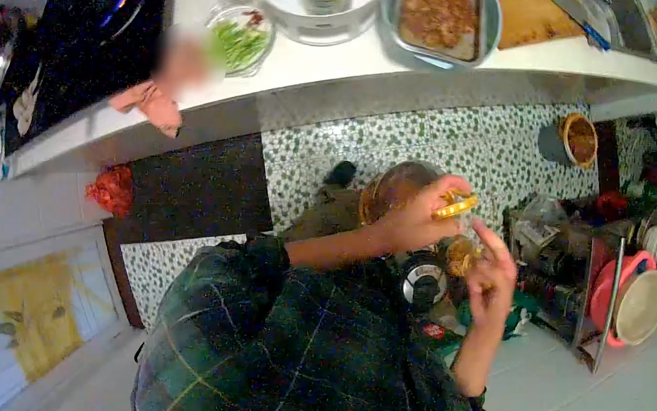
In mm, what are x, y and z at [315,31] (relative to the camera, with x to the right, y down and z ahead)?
(-32, -341, 529)

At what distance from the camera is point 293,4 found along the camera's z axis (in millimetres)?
454

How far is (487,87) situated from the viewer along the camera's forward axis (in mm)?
1273

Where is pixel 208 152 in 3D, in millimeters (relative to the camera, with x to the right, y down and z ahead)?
(-574, -243, 1346)

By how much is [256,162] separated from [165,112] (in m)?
0.765

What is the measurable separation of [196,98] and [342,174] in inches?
32.66

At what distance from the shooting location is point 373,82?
1263 mm

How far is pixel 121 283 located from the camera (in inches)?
53.79

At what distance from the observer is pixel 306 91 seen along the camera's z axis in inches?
51.05

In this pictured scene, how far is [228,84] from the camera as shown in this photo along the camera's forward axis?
60.2 centimetres

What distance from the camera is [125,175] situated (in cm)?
120.2

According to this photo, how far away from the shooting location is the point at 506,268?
351 mm

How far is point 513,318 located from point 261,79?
1.246 m

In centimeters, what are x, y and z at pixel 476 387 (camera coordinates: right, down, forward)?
(22.4, 28.9, 37.1)

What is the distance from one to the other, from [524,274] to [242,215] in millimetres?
1341

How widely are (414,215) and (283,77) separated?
43.6 cm

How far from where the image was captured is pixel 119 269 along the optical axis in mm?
1353
